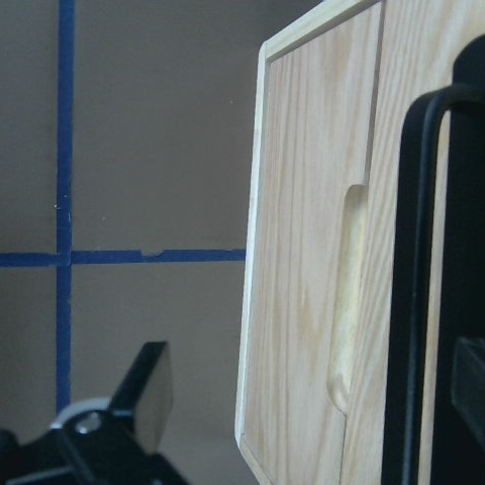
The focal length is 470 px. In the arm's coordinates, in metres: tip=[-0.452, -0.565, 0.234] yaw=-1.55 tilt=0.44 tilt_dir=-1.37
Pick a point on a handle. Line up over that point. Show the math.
Handle: at (481, 96)
Where the gripper would land: (173, 256)
Gap right in the picture ≈ 0.061 m
Gap up in the picture ≈ 0.087 m
Picture right, in the arm's axes = (cos(yaw), sin(yaw)) = (cos(-1.55), sin(-1.55)) = (0.021, -1.000)
Picture up, in the arm's axes = (-sin(yaw), cos(yaw)) = (1.000, 0.021)
Move = gap right · picture right + gap up · picture up = 0.061 · (0.021, -1.000) + 0.087 · (1.000, 0.021) = (0.088, -0.059) m
Goal = tip + move = (-0.452, -0.565) + (0.088, -0.059) = (-0.364, -0.624) m
Length of the move = √(0.088² + (-0.059)²) = 0.106 m
Already lined up (within 0.02 m)? 0.106 ≥ 0.02, so no
